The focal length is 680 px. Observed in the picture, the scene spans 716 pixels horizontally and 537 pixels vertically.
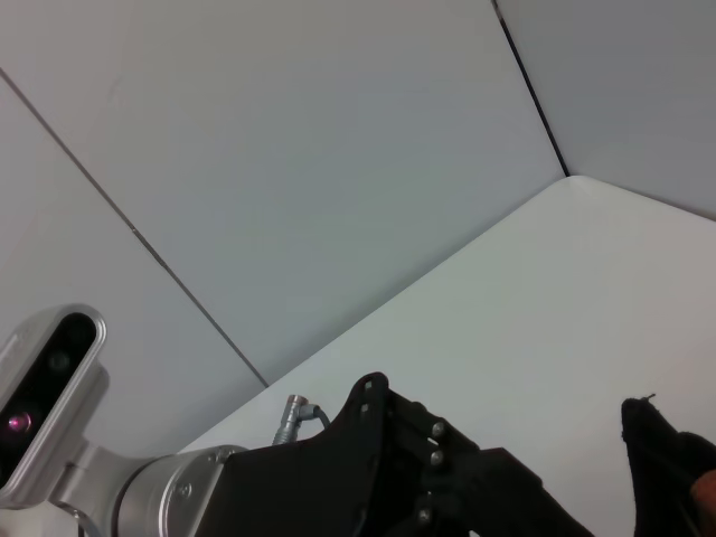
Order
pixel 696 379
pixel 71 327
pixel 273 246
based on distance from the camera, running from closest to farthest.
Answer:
pixel 71 327, pixel 696 379, pixel 273 246

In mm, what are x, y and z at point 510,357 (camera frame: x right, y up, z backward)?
(124, -75, -580)

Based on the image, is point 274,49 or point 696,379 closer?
point 696,379

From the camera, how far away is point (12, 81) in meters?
0.558

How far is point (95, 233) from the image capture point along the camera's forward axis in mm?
623

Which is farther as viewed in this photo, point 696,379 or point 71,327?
point 696,379

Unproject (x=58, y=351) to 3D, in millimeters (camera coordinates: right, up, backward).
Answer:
(-106, -28, -237)

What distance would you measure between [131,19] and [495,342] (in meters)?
0.417

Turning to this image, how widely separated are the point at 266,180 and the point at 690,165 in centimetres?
38.5

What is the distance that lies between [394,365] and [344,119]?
246mm

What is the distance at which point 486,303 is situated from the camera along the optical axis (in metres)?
0.658

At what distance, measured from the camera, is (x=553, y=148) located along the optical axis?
2.522 ft

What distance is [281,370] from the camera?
74.4cm

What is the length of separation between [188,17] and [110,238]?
0.210 meters

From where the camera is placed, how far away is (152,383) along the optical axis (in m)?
0.696

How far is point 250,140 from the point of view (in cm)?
64.2

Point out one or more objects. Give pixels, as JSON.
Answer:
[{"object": "bag", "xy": [666, 459]}]

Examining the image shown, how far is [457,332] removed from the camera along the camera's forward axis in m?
0.645
